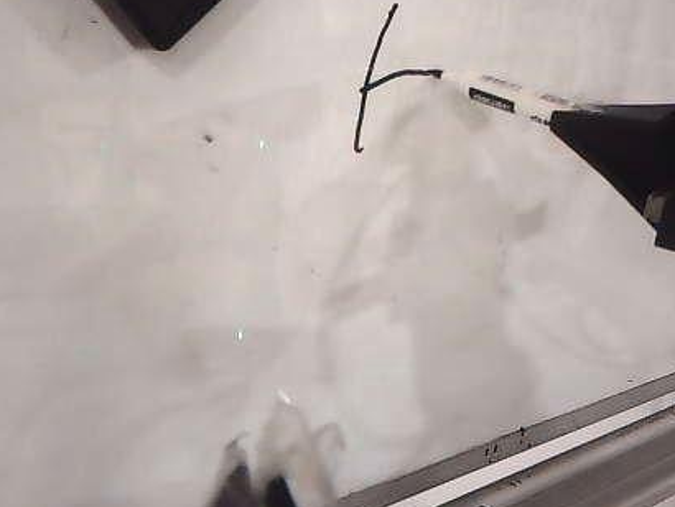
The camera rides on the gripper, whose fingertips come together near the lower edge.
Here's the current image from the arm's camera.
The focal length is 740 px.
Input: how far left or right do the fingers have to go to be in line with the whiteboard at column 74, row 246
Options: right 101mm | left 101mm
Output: left 101mm
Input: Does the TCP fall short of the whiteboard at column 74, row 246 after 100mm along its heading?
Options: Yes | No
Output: Yes
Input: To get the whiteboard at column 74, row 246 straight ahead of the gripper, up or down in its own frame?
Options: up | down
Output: down
